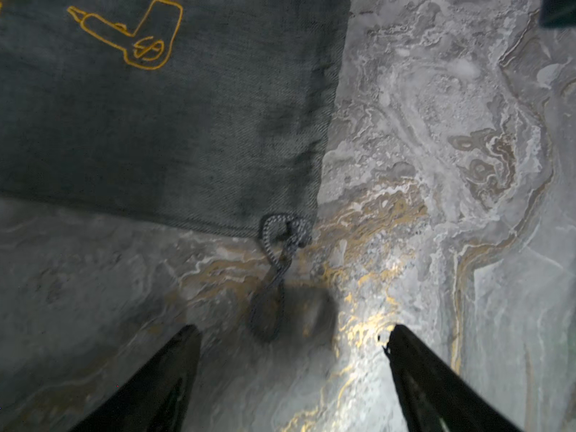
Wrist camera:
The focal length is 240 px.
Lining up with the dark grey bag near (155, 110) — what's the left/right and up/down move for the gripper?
left by 8.0 centimetres; up by 7.1 centimetres

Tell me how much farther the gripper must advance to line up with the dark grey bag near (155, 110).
~8.2 centimetres

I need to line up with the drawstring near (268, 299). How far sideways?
left by 1.6 centimetres

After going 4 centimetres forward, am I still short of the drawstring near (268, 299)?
no

